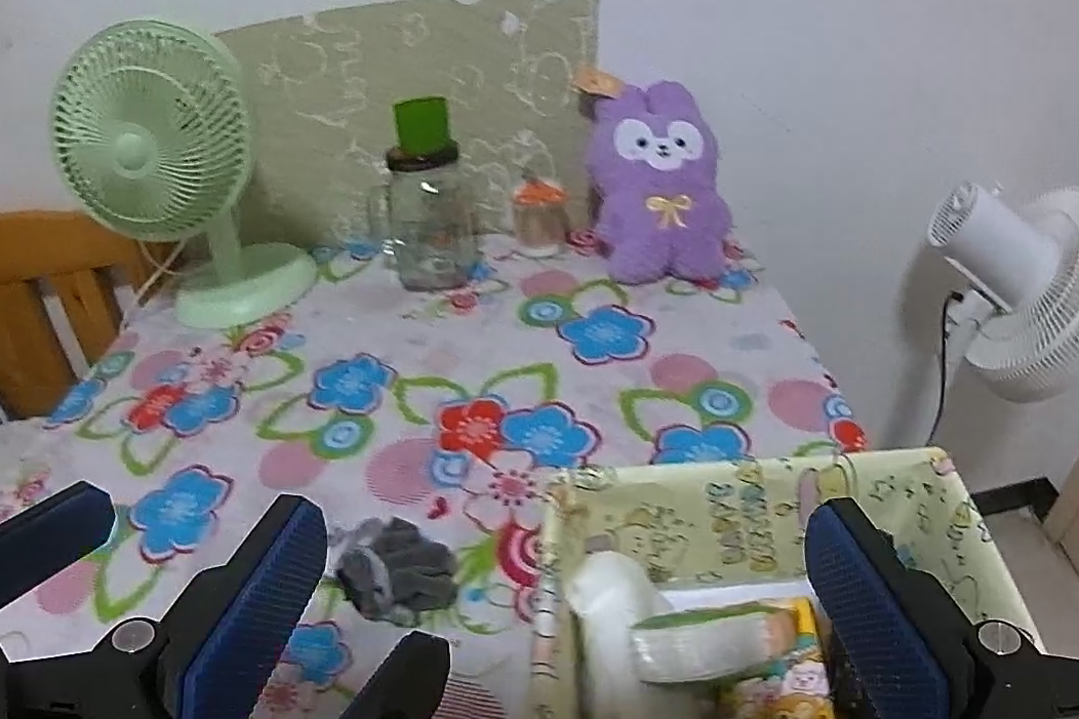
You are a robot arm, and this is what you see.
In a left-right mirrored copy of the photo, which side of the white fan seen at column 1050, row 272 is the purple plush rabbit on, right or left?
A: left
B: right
B: right
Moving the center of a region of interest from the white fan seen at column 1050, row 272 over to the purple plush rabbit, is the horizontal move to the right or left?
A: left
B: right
A: left
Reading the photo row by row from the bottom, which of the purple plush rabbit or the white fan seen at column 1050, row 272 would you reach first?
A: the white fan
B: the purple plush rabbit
A: the white fan
